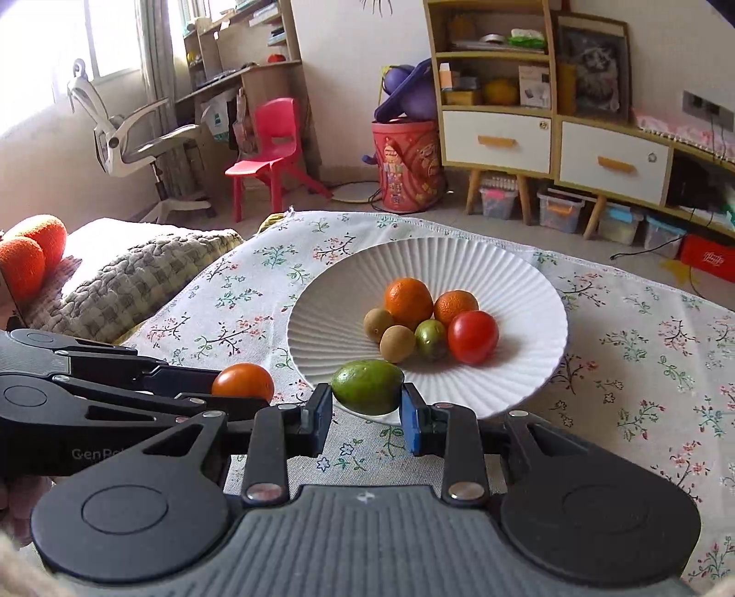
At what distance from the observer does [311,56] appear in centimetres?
128.5

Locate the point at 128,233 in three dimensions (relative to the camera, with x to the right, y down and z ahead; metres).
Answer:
(-0.394, -0.132, 0.463)

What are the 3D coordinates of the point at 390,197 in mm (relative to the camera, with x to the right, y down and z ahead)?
(100, -439, 1254)

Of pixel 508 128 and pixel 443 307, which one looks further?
pixel 508 128

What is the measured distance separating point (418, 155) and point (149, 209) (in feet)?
5.060

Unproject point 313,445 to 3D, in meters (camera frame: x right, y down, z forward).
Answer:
(-0.015, 0.040, 0.095)

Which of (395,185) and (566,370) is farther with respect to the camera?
(395,185)

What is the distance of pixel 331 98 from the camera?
1.390m

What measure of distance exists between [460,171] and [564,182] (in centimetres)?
41.9

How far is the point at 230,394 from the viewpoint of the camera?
0.544ft

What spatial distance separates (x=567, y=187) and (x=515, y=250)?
2.513ft

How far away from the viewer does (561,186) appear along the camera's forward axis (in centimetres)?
94.2

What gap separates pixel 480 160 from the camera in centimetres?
98.9

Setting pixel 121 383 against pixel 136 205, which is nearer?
pixel 121 383

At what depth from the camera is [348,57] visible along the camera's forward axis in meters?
1.206

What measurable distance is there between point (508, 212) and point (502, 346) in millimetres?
1018

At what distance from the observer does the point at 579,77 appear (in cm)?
78.3

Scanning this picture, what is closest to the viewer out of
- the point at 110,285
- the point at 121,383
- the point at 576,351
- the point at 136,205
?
the point at 121,383

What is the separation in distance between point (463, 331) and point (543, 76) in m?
1.065

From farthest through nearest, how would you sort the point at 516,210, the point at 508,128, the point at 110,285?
the point at 516,210 > the point at 508,128 > the point at 110,285

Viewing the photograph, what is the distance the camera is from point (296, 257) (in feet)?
1.316

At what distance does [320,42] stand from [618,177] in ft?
4.470

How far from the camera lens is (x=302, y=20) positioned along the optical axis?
116.7 cm
